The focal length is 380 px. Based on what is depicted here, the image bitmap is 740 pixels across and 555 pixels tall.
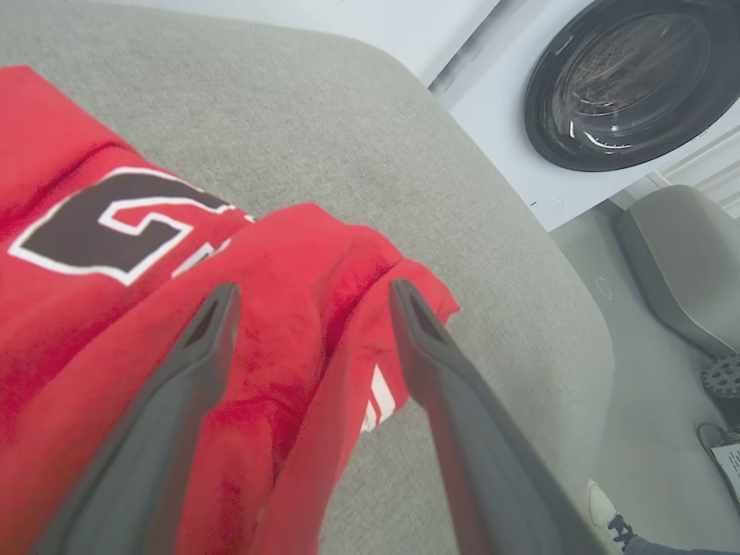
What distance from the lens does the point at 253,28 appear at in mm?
331

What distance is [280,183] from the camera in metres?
0.23

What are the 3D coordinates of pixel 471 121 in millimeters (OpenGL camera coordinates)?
(298, 464, -1134)

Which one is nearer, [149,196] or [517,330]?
[149,196]

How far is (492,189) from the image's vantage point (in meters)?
0.43

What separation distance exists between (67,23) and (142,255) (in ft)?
0.71

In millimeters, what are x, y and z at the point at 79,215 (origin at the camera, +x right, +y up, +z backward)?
(-90, 19, -107)

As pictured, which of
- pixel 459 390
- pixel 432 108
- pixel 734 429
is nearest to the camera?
pixel 459 390

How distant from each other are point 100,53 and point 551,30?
41.84 inches

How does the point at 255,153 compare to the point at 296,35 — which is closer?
the point at 255,153

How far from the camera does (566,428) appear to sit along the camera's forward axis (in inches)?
11.83

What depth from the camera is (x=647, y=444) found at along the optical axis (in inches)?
37.39

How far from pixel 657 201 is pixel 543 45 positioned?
0.94m

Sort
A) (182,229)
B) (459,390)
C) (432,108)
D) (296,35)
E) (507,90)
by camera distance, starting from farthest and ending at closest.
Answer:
(507,90)
(432,108)
(296,35)
(182,229)
(459,390)

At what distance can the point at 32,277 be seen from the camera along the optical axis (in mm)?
92

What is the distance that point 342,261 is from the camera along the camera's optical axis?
0.503 ft

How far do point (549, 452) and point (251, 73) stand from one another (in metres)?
0.35

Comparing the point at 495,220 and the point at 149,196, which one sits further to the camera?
the point at 495,220

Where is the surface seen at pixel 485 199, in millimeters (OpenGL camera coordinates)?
(118, 82, -402)

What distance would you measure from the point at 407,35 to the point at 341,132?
2.129 feet

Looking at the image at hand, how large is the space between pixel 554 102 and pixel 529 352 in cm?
96.0

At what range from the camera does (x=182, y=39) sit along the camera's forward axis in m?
0.26

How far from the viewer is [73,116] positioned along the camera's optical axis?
0.12 meters
